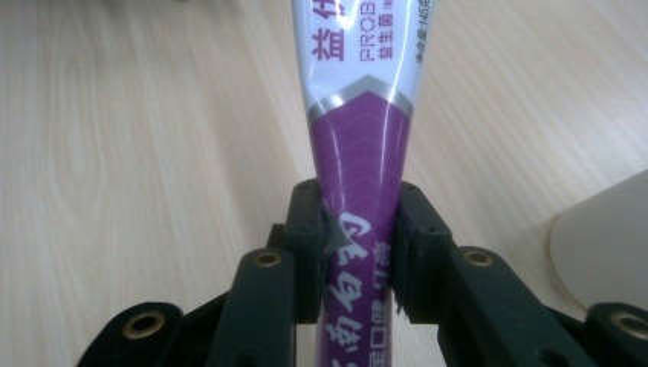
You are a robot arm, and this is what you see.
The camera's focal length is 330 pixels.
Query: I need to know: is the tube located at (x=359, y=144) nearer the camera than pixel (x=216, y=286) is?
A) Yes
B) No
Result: A
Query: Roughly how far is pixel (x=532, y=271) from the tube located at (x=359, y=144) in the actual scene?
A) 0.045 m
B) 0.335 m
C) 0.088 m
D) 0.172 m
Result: D
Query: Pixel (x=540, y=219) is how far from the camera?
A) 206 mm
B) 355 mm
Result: A
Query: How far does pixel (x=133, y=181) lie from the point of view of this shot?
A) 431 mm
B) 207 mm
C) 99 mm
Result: B
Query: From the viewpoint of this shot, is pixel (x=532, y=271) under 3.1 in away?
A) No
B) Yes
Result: A
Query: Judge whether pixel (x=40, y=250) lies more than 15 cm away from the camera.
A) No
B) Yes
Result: B
